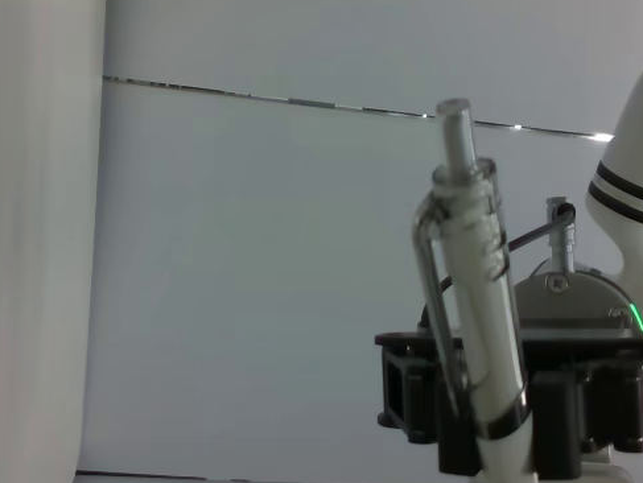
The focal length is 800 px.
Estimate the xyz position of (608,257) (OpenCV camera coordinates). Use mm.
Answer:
(277, 16, 774)

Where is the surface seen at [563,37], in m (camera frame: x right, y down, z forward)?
(0.216, -0.182, 0.713)

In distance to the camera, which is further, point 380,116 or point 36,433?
point 380,116

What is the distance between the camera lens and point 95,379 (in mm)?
799

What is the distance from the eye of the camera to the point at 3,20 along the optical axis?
394mm

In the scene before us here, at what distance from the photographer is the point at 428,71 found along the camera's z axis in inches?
28.21

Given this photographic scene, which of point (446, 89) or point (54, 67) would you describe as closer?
point (54, 67)

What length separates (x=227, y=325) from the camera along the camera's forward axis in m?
0.79

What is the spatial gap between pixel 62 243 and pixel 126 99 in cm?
17.4

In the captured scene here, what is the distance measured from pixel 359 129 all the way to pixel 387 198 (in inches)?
2.79

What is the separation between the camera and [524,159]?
747 mm

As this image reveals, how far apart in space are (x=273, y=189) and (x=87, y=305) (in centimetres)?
20.3

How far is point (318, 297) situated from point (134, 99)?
253 millimetres

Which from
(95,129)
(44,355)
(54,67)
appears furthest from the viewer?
(95,129)

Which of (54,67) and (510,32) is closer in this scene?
(54,67)

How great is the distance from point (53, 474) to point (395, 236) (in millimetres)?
365

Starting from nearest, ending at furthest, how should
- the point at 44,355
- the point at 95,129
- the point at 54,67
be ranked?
the point at 54,67 → the point at 44,355 → the point at 95,129

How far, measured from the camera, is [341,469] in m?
0.83

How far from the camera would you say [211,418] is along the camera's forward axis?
81.4 centimetres

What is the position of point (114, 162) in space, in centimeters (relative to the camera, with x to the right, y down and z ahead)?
(-19.0, -7.2, 73.5)

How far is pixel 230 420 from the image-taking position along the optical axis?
0.81m

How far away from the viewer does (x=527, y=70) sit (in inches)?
28.36

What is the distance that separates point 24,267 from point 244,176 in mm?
283
